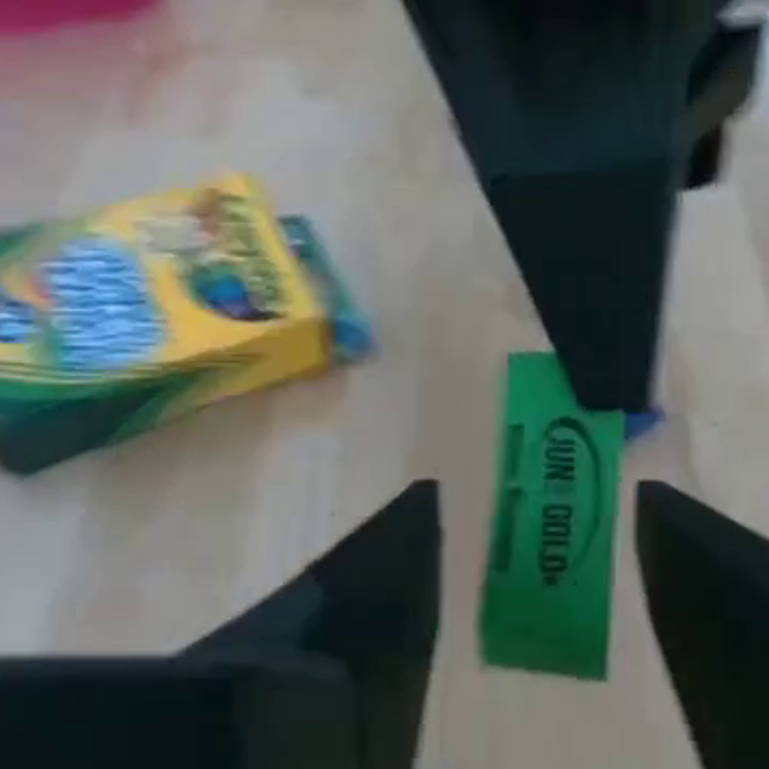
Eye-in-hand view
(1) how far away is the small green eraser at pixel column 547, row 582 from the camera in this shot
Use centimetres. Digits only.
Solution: 9.8
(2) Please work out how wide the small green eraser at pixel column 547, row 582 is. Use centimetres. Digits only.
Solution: 1.7
